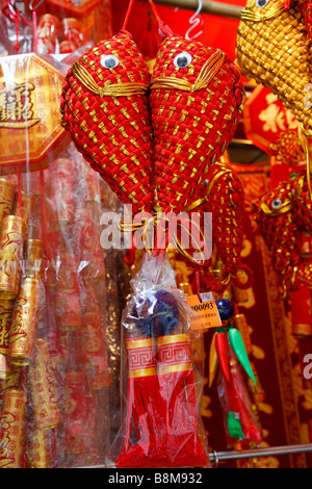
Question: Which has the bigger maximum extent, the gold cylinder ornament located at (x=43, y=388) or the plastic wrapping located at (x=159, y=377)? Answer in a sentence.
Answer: Measured along its longest side, the larger of the gold cylinder ornament located at (x=43, y=388) and the plastic wrapping located at (x=159, y=377) is the plastic wrapping.

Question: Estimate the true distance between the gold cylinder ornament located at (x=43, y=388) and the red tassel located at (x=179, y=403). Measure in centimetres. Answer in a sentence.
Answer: From the gold cylinder ornament located at (x=43, y=388) to the red tassel located at (x=179, y=403) it is 19 centimetres.

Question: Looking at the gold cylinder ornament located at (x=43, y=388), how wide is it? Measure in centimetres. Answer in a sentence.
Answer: The real width of the gold cylinder ornament located at (x=43, y=388) is roughly 3 centimetres.

